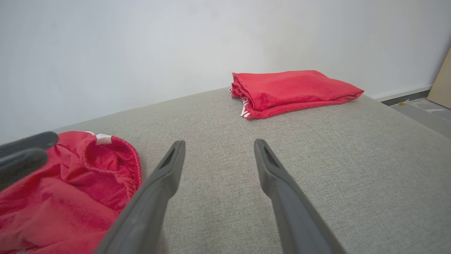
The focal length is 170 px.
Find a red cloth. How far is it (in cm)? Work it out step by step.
Position in the image: (276, 94)
Edges: (231, 96), (363, 91)
Apparent size = √((363 − 231)² + (96 − 91)²) = 132 px
Physical size ≈ 24.4 cm
Depth = focal length × physical size ÷ apparent size = 170 × 24.4 ÷ 132 = 31.4 cm
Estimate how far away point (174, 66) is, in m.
0.587
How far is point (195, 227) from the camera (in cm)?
17.0
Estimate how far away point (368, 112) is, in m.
0.277
